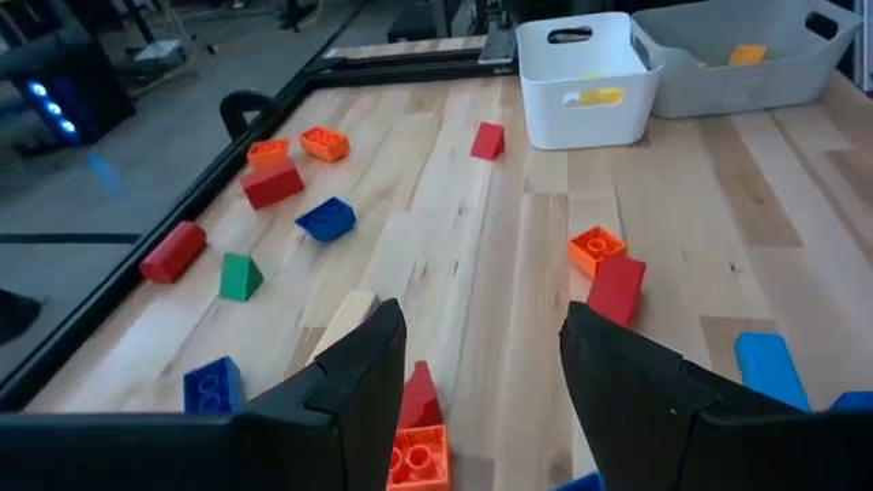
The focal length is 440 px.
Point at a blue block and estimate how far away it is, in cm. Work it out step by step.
Pixel: (213, 394)
Edges: (182, 386), (240, 384)
Size in pixels = √((240 - 182)² + (386 - 384)²) = 58 px
Actual size ≈ 3.8 cm
Depth = focal length · actual size / size in pixels = 440 · 3.8 / 58 = 28.8 cm
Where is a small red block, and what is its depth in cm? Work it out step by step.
Pixel: (173, 254)
Edges: (150, 279), (201, 227)
Size in pixels = √((201 - 150)² + (279 - 227)²) = 73 px
Actual size ≈ 6.6 cm
Depth = focal length · actual size / size in pixels = 440 · 6.6 / 73 = 39.8 cm
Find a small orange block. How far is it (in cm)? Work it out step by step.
Pixel: (595, 244)
Edges: (576, 263), (612, 234)
Size in pixels = √((612 - 576)² + (263 - 234)²) = 46 px
Actual size ≈ 3.7 cm
Depth = focal length · actual size / size in pixels = 440 · 3.7 / 46 = 35.4 cm
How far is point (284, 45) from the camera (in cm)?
384.8
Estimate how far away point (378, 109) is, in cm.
63.5
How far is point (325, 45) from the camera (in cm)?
365.4
